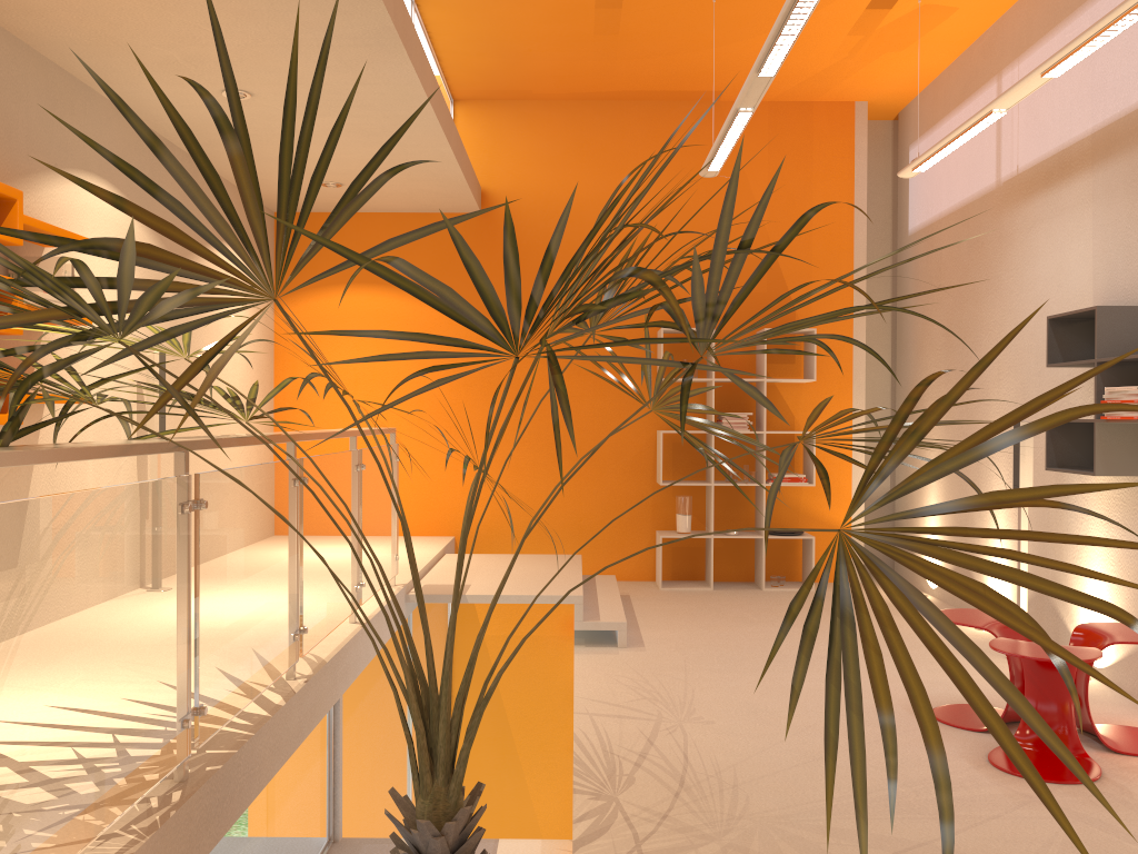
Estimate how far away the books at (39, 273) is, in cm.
419.9
